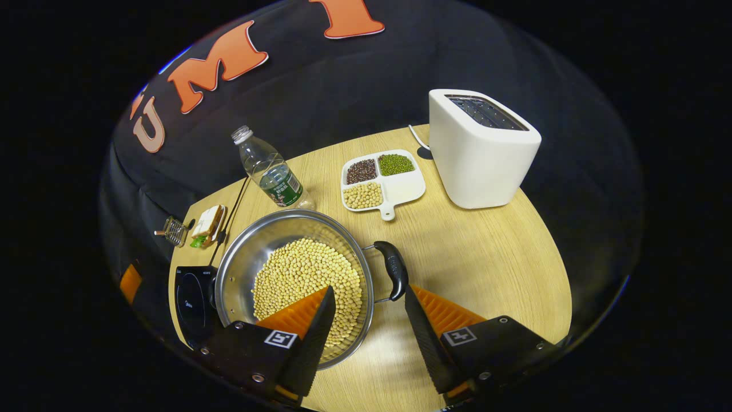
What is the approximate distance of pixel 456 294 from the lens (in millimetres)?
211

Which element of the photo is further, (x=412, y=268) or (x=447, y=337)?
(x=412, y=268)

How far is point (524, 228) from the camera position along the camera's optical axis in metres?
0.225

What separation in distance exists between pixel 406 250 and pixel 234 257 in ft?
0.946

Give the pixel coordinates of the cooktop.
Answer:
[191, 303]

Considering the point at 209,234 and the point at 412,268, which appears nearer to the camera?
the point at 412,268

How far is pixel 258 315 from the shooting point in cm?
24.9

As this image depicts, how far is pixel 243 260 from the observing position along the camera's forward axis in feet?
0.917

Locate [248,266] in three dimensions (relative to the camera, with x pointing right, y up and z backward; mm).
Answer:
(-203, -87, -284)

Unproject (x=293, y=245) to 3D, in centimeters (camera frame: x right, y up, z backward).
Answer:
(-11.7, -4.1, -30.4)

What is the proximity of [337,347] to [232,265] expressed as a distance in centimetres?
23.0

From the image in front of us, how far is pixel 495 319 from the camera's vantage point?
6.7 centimetres

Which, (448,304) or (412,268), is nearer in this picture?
(448,304)

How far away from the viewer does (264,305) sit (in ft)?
0.847

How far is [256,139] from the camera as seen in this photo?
0.225 meters

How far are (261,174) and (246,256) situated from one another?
16.2cm

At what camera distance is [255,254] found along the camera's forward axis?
0.958 ft
